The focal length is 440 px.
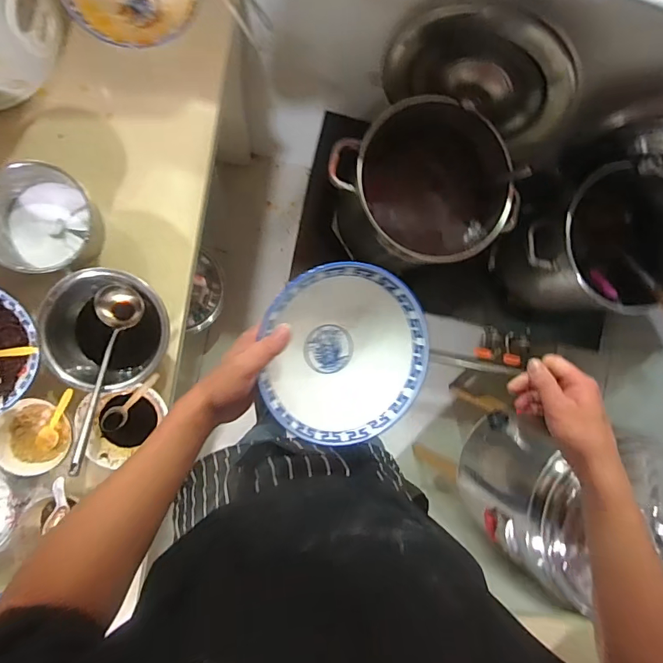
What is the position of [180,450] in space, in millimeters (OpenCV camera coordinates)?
(-144, 113, 424)

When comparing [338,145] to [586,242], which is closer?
[338,145]

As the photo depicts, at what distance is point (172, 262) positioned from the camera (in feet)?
2.317

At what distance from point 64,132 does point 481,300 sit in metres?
1.043

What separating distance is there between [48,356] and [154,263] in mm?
201

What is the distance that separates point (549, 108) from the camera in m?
0.787

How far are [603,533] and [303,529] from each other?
0.981ft

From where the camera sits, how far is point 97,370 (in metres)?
0.637

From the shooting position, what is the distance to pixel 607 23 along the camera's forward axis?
792 mm

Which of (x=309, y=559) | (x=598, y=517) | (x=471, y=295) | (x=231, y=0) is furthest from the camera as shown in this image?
(x=471, y=295)

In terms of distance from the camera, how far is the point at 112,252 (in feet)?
2.241

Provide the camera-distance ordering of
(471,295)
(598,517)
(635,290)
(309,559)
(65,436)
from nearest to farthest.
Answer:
(309,559) → (598,517) → (65,436) → (635,290) → (471,295)

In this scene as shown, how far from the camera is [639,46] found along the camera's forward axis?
2.575 feet

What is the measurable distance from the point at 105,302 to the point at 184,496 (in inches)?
12.63

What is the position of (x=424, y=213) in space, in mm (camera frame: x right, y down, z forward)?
(218, -277, 1043)

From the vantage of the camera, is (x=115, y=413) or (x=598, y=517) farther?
(x=115, y=413)

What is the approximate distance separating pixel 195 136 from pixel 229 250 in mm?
688

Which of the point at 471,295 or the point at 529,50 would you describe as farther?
the point at 471,295

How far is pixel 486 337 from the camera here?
4.186 feet

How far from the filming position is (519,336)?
4.191 feet

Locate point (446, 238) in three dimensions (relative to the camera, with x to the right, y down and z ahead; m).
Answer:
(0.267, -0.215, 1.031)

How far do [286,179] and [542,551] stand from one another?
3.893 feet

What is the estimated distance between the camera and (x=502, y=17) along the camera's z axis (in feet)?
2.586
